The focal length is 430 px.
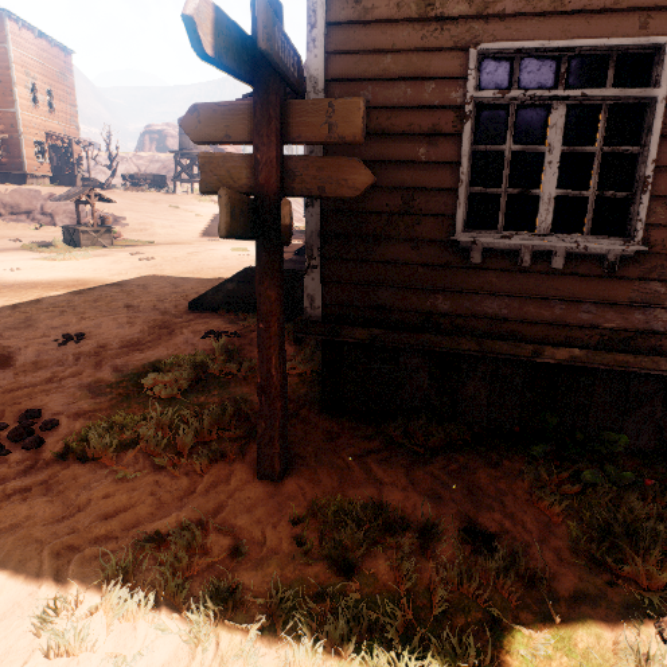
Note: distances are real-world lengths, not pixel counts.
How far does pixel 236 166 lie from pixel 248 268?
17.0 ft

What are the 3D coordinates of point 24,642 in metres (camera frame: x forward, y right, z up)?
(2.30, -1.43, -1.43)

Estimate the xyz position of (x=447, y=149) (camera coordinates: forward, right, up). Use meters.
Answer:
(3.34, 0.94, 1.51)

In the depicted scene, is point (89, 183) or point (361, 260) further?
point (89, 183)

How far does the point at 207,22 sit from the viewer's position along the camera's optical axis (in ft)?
6.27

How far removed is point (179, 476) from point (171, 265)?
11287 millimetres

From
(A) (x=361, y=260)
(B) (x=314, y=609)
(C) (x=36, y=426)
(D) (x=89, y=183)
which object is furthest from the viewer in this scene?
(D) (x=89, y=183)

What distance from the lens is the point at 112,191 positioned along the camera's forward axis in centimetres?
3374

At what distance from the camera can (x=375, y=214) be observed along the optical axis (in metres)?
3.67

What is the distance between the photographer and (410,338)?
149 inches

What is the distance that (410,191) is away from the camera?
353 cm

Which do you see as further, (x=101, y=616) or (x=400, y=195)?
(x=400, y=195)

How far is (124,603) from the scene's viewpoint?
2365 millimetres

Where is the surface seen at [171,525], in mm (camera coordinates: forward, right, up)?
(2957, -1008, -1199)

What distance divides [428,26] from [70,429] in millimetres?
4655

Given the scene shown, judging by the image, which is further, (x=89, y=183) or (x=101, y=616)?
(x=89, y=183)

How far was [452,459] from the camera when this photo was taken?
11.9 ft

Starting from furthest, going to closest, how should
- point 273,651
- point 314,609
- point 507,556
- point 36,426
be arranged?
1. point 36,426
2. point 507,556
3. point 314,609
4. point 273,651

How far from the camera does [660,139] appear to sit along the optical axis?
2.88m

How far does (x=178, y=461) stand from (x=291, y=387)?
1623mm

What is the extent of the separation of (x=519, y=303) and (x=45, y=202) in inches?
1189

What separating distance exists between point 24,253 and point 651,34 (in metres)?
18.5

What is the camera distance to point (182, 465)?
3.61 metres
